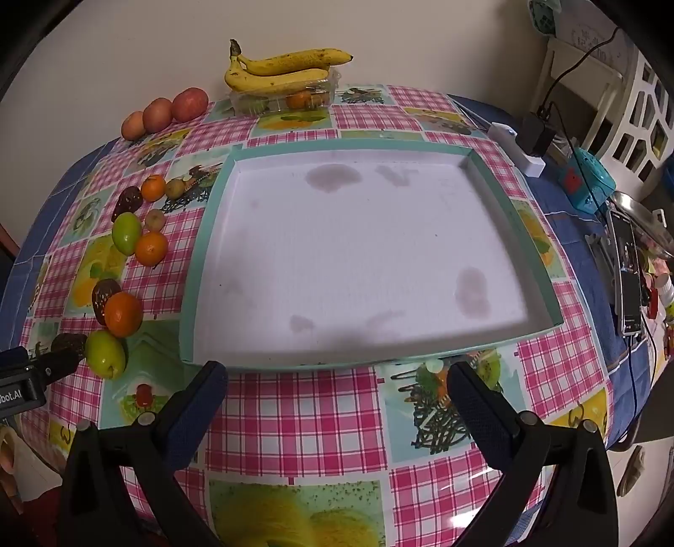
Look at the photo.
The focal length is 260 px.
(1) Which is more close to camera, the bananas at (278, 70) or the tray at (211, 236)?
Solution: The tray is closest.
(2) Does pixel (304, 447) appear deeper in the image than pixel (148, 325)? Write 1 for yes and 0 for no.
Solution: 0
(3) Determine whether pixel (353, 321) is positioned farther from the camera than pixel (319, 506). Write 1 for yes and 0 for no.
Solution: 1
(4) Camera-to-pixel (325, 422) range?
Solution: Estimated at 15.3 centimetres.
(5) Tell which is farther away: pixel (476, 287) or pixel (385, 479).
Solution: Pixel (476, 287) sits farther back.
(6) For the log: distance between the bananas at (278, 70) and the tray at (211, 236)?
Solution: It's about 33.5 centimetres.
